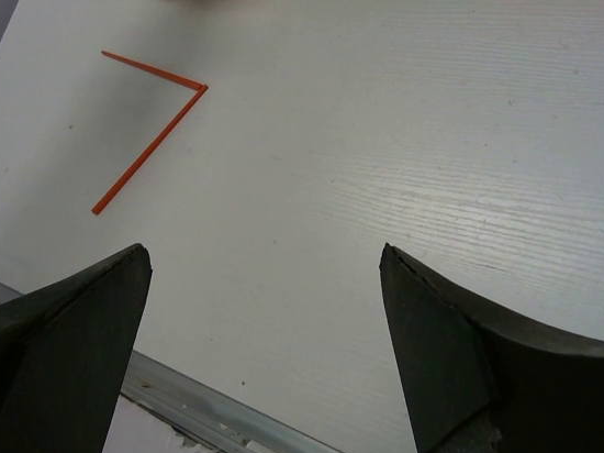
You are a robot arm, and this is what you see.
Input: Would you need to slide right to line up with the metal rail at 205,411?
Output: no
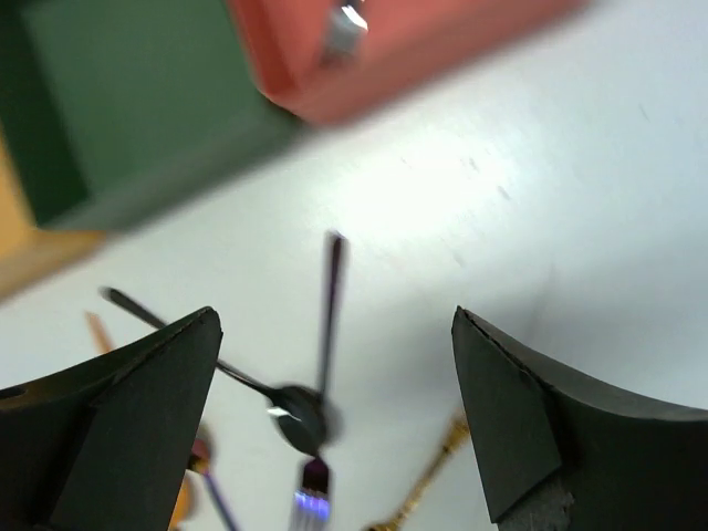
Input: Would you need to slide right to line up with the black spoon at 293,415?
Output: no
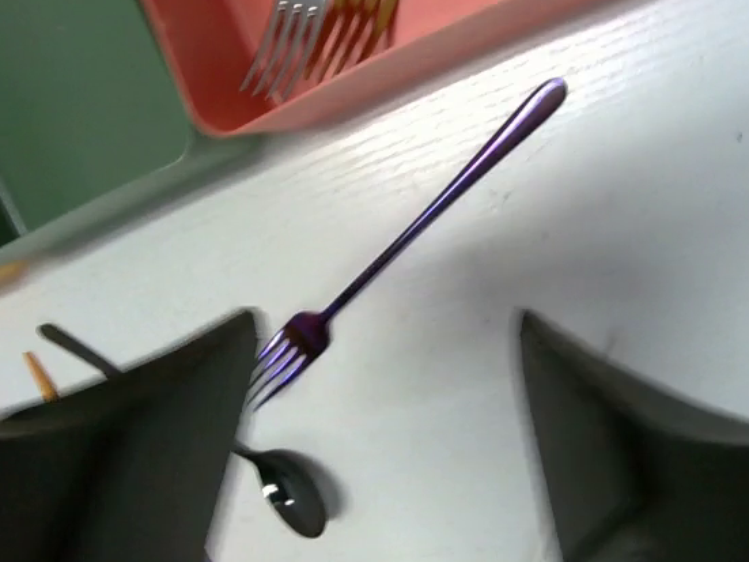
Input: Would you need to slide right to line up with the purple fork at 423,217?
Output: yes
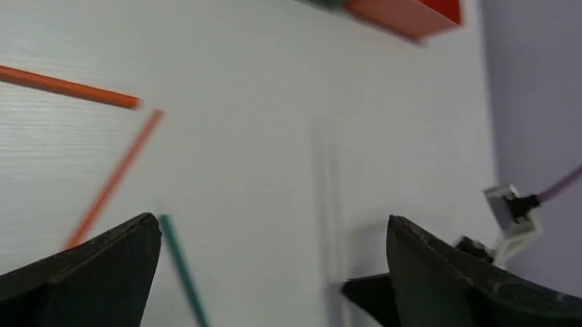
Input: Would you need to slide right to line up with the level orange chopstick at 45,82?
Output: no
